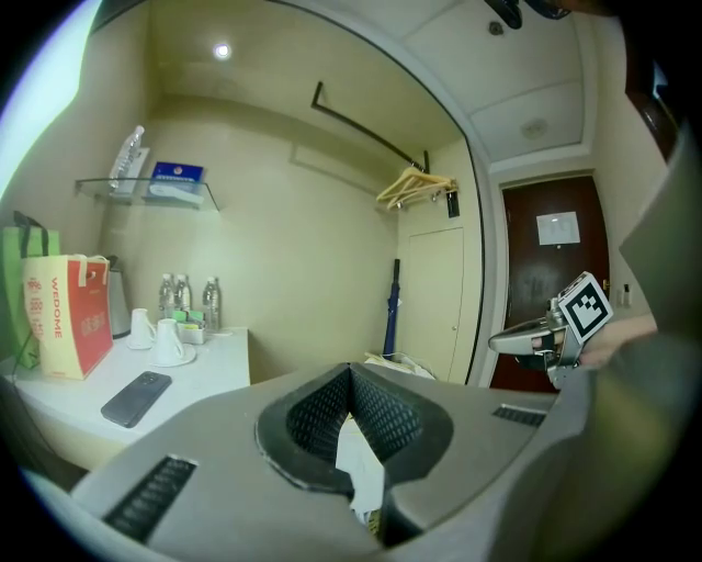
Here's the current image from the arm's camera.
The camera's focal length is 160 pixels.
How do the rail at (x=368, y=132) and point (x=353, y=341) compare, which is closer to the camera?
The rail at (x=368, y=132) is closer to the camera.
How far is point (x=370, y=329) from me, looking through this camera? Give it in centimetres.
Depth: 101.1 cm.
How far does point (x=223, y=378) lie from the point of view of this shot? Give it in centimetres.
Roughly 28.3 cm.
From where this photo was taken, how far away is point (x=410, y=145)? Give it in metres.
Maybe 0.873 m.
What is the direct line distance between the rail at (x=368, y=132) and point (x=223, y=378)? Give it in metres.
Around 1.058 m.
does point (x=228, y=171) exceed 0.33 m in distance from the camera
yes
